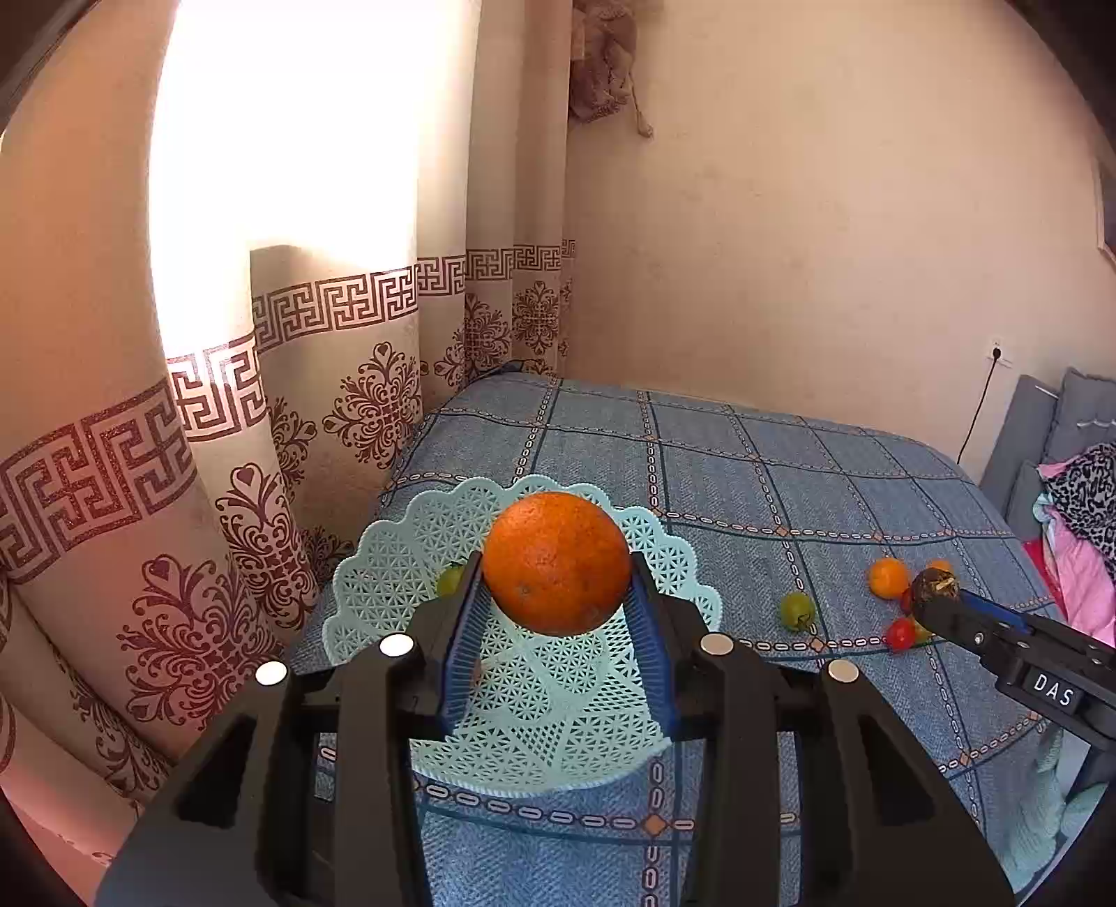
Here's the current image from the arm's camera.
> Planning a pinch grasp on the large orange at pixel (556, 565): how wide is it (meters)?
0.04 meters
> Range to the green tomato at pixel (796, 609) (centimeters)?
26 centimeters
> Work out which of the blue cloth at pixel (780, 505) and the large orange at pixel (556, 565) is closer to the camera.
The large orange
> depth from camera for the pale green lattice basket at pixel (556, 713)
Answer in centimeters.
21 centimeters
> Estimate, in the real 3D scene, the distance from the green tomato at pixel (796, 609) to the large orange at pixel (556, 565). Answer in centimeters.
26 centimeters
